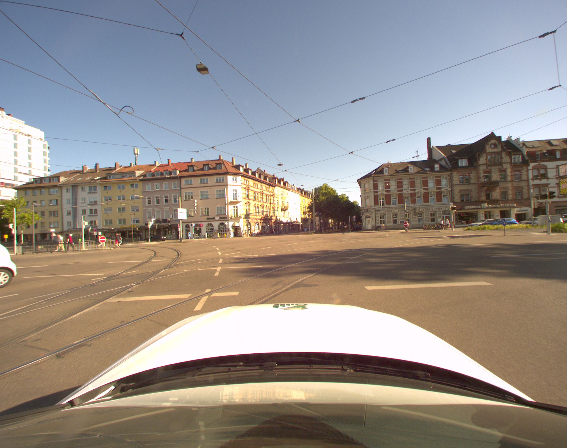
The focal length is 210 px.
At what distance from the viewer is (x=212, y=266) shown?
867cm

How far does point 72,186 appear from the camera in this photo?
51750 millimetres

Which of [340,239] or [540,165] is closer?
[340,239]

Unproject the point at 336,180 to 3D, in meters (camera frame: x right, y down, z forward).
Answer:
(4.29, -3.67, 18.72)

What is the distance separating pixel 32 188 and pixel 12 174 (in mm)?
33974

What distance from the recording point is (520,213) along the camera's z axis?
4228 cm

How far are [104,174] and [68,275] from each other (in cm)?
6217

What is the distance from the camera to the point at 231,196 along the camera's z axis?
157ft

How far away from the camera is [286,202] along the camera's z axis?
2904 inches

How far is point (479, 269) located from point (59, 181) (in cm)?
7920

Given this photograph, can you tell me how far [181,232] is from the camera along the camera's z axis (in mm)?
48900

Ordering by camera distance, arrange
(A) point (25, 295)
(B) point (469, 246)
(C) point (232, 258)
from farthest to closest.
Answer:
(B) point (469, 246)
(C) point (232, 258)
(A) point (25, 295)

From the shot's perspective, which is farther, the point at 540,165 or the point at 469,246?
the point at 540,165

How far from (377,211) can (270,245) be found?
34334mm

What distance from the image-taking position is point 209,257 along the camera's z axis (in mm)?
11415

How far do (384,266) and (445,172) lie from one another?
153ft

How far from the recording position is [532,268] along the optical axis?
6.11 meters

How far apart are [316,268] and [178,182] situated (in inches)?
1995

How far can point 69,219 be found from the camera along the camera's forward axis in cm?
5196

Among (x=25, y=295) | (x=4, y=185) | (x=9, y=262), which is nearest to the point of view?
(x=25, y=295)

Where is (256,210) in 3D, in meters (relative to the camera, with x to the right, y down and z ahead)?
(-8.06, -3.08, 55.50)

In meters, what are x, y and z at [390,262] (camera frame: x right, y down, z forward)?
(3.85, 1.47, 7.96)
